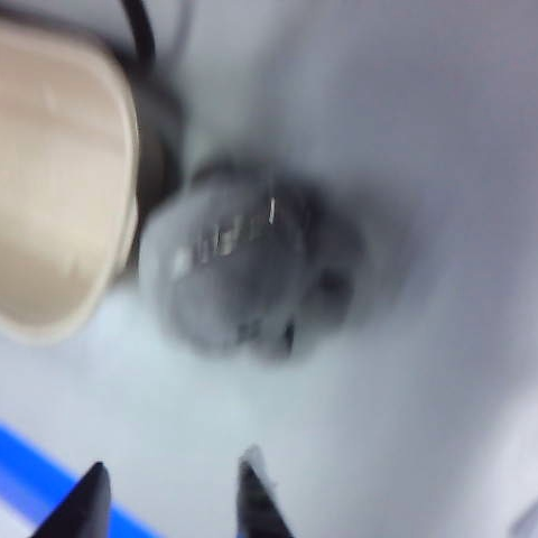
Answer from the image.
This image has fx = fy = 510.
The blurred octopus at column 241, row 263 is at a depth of 16.0cm.
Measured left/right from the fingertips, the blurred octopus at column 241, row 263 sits 1.4cm right.
